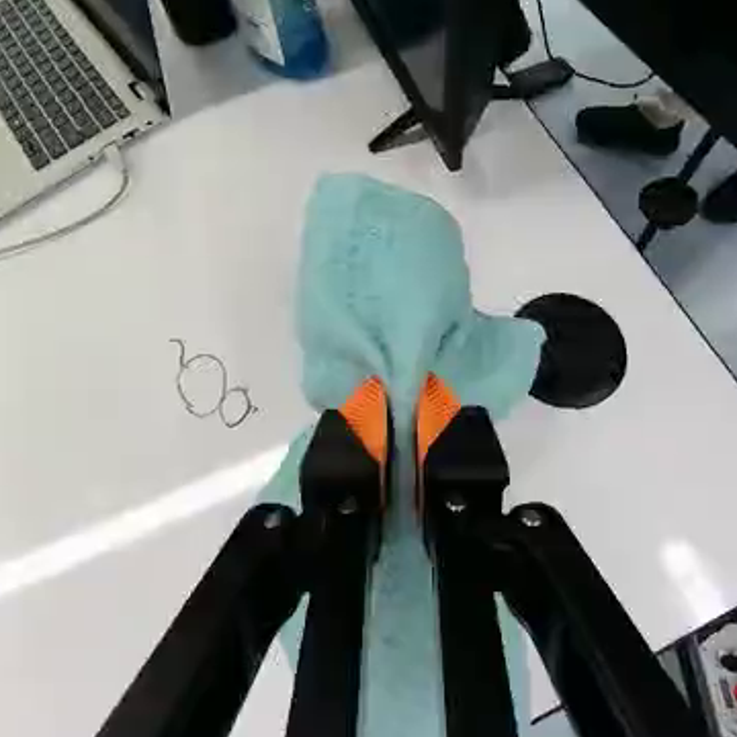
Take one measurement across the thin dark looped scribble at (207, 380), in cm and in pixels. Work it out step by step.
Real size ≈ 4.0 cm
Endpoints: (183, 402), (224, 366)
Size in pixels = sqrt((224 - 183)^2 + (402 - 366)^2) = 55 px
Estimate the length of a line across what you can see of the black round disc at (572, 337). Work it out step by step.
Real size ≈ 8.9 cm
Endpoints: (565, 293), (583, 408)
Size in pixels = sqrt((583 - 565)^2 + (408 - 293)^2) = 116 px
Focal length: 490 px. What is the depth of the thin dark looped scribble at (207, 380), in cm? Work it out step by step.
Distance = focal length * real size / size in pixels = 490 * 4.0 / 55 = 35.6 cm
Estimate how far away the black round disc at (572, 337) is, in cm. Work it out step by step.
Distance = focal length * real size / size in pixels = 490 * 8.9 / 116 = 37.6 cm
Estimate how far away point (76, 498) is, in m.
0.34
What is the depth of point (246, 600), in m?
0.11
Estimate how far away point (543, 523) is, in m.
0.12
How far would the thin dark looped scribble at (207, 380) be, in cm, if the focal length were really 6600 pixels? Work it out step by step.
Distance = focal length * real size / size in pixels = 6600 * 4.0 / 55 = 480.0 cm
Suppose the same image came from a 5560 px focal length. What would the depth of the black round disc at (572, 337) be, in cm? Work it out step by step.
Distance = focal length * real size / size in pixels = 5560 * 8.9 / 116 = 426.6 cm
